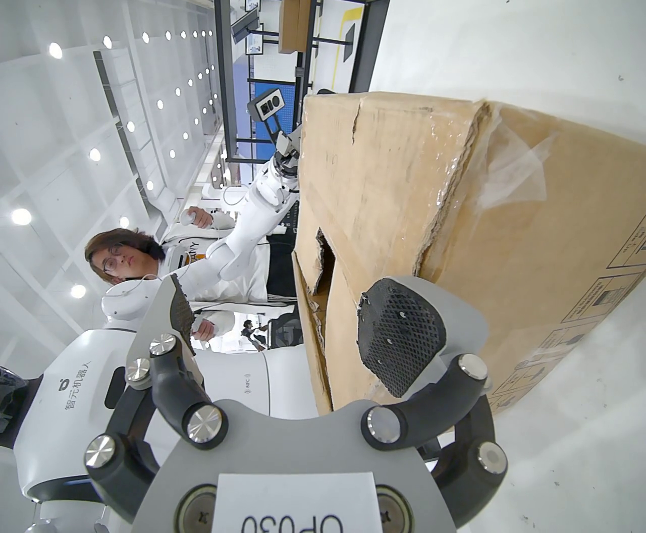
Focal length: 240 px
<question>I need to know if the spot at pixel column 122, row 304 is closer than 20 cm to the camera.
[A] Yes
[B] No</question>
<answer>[B] No</answer>
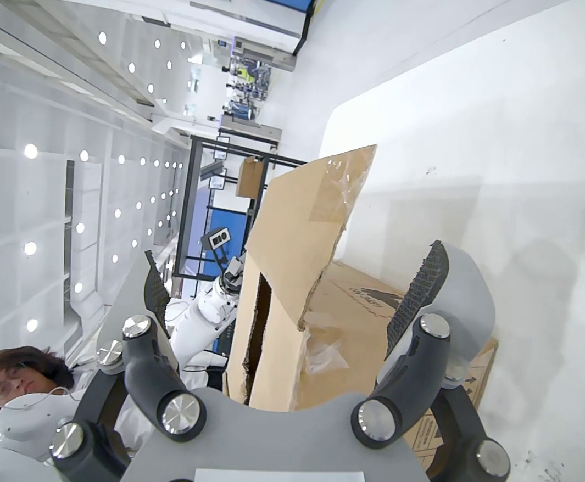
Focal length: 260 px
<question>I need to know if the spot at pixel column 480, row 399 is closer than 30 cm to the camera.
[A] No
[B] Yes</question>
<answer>[B] Yes</answer>
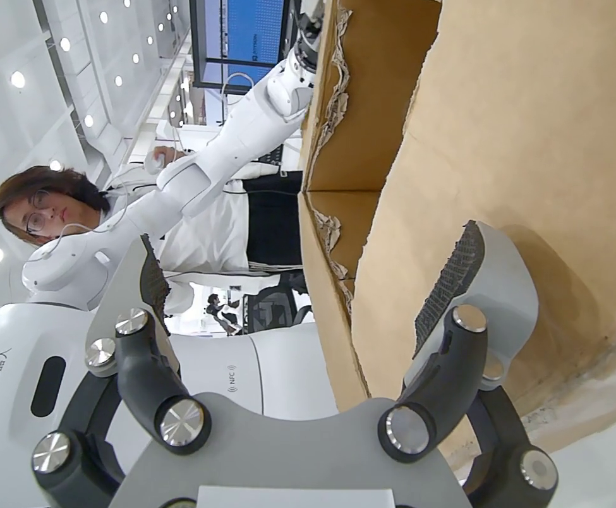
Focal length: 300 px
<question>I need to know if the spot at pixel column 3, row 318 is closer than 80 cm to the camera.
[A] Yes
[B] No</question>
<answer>[A] Yes</answer>
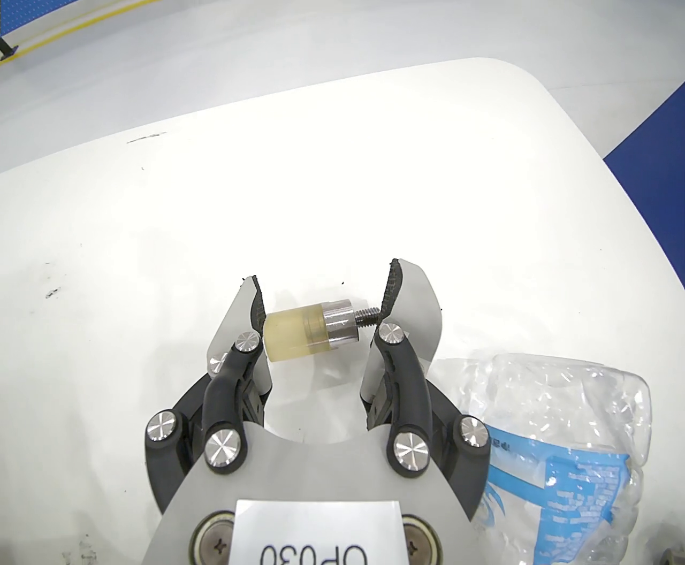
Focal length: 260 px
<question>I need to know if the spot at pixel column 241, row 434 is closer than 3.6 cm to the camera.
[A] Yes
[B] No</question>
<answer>[B] No</answer>
